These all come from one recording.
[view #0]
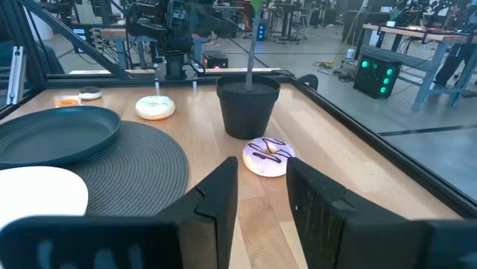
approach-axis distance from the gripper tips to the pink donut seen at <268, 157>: 230 mm.
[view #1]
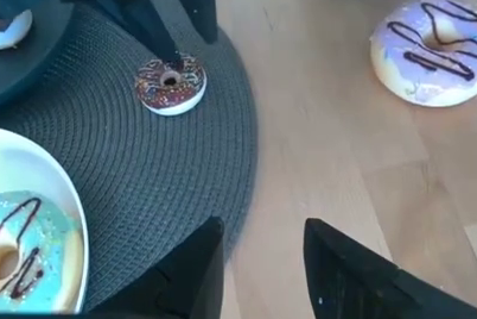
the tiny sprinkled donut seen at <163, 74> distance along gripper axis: 186 mm.
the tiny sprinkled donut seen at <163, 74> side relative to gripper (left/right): Left.
